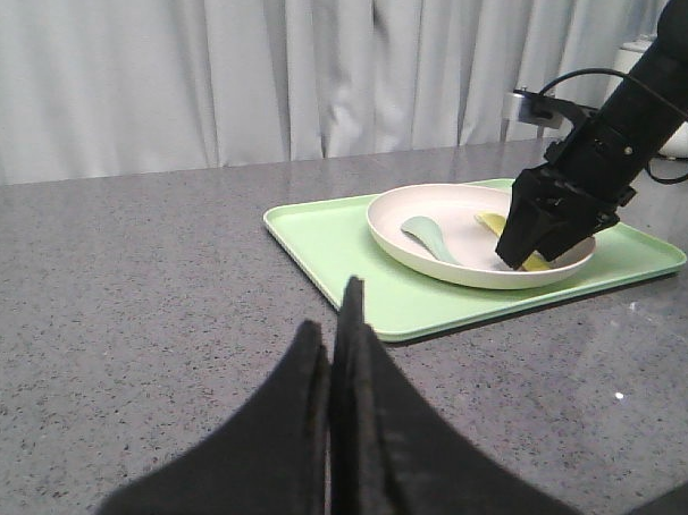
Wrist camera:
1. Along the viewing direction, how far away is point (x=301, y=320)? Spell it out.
Forty-four centimetres
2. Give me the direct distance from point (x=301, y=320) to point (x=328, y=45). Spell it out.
Fifty centimetres
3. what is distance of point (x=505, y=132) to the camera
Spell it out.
One hundred centimetres
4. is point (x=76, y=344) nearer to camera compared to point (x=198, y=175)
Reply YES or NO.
YES
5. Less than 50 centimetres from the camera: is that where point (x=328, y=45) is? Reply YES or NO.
NO
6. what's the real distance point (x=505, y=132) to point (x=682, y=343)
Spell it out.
Sixty-three centimetres
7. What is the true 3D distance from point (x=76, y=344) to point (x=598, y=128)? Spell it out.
Forty-three centimetres
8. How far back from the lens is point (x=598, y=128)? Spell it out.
Forty-four centimetres
